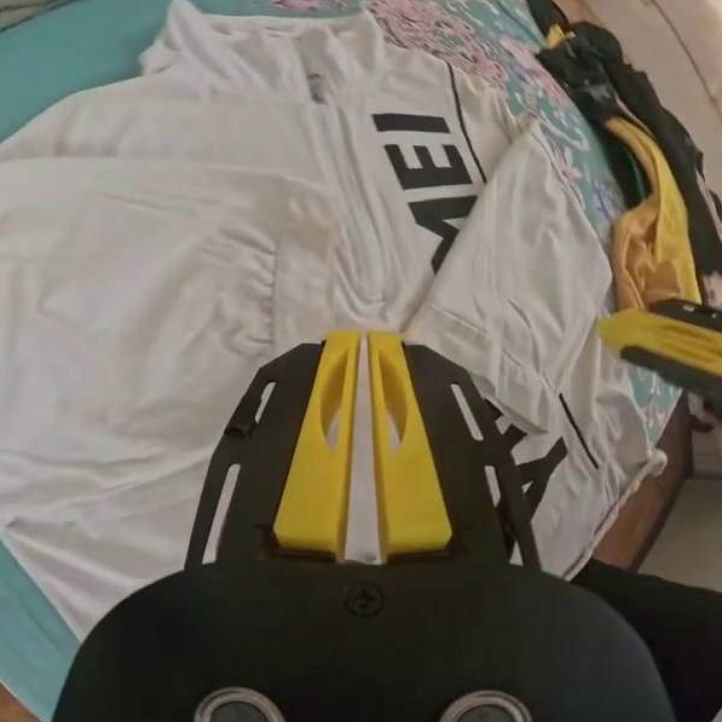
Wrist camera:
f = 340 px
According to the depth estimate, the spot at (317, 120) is 24.5 cm from the camera.
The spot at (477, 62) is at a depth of 35.1 cm.
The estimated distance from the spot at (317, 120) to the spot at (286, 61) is 7.4 cm.
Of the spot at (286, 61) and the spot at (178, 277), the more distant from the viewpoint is the spot at (286, 61).
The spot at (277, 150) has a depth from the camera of 23.0 cm.
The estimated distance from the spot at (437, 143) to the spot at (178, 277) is 27.5 cm.
